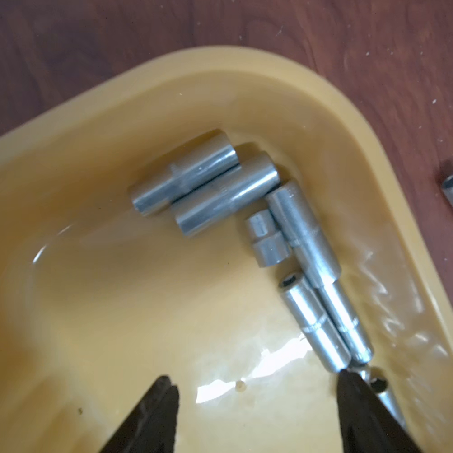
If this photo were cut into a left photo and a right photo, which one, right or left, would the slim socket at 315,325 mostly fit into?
right
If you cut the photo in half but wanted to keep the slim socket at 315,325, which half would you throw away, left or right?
left
